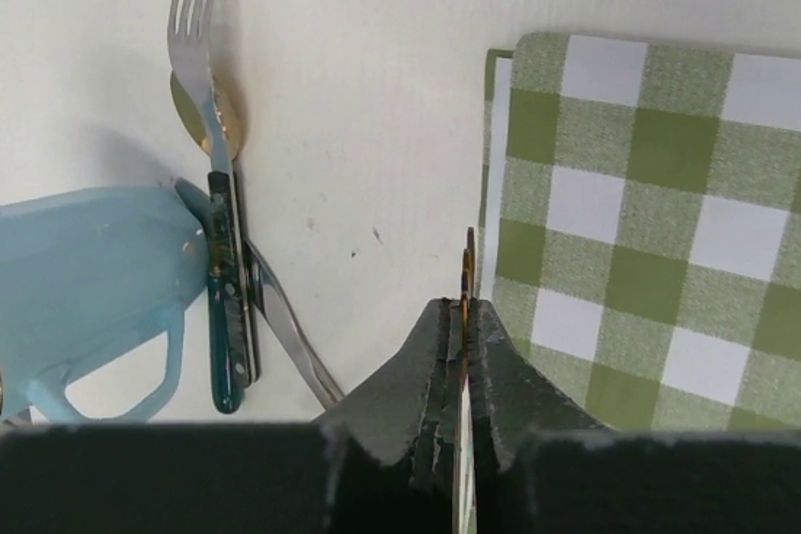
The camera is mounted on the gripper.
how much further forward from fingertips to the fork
3.0 inches from the fingertips.
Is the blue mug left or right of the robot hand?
Left, I think.
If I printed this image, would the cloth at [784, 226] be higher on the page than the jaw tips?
Yes.
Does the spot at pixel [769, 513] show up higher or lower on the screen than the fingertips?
The spot at pixel [769, 513] is lower in the picture.
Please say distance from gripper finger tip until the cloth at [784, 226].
I estimate 4.0 inches.
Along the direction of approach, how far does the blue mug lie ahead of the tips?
Around 1.9 inches to go.
